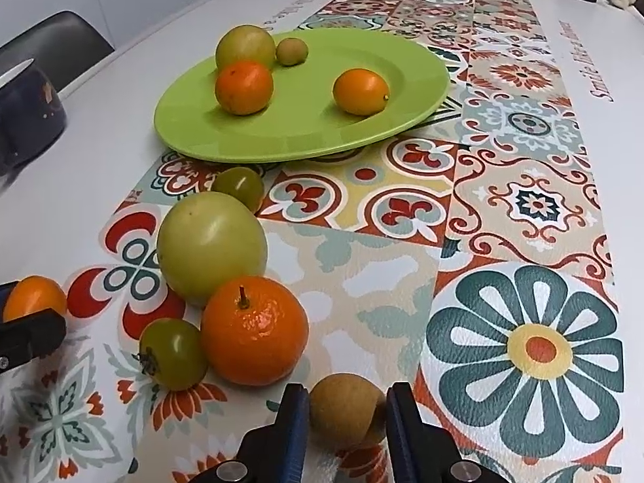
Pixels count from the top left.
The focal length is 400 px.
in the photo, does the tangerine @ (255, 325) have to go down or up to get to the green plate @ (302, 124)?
Up

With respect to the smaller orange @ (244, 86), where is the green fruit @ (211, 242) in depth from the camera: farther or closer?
Closer

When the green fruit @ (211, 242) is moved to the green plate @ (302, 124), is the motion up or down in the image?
Up

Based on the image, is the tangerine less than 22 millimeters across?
No

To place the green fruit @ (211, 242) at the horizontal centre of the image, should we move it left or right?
Right

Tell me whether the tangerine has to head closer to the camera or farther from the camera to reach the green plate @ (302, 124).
Farther

